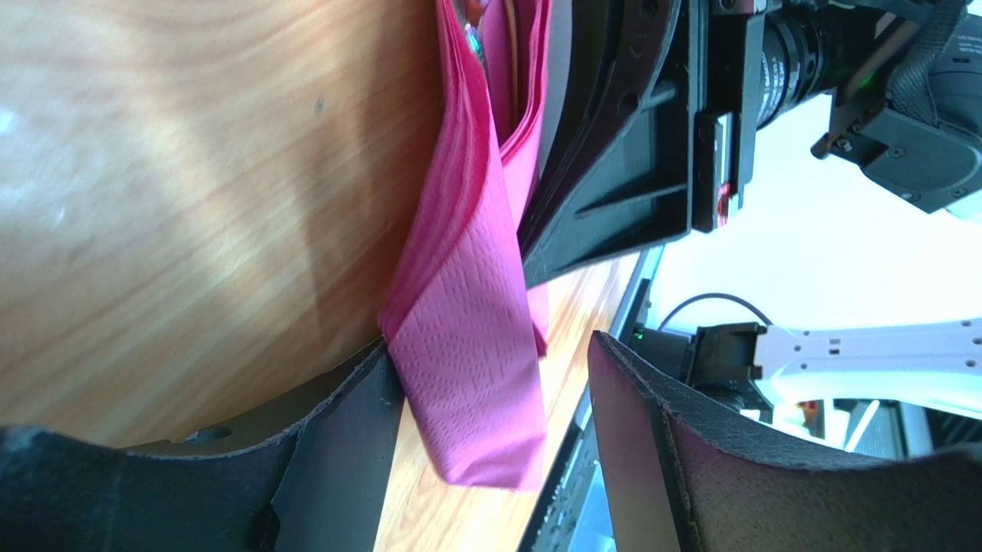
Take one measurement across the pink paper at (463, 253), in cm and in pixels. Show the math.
Real size: about 13.1 cm
Endpoints: (462, 484), (464, 38)
Apparent size = sqrt((464 - 462)^2 + (484 - 38)^2) = 446 px
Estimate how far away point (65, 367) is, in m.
0.074
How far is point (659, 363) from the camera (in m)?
0.528
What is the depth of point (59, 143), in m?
0.068
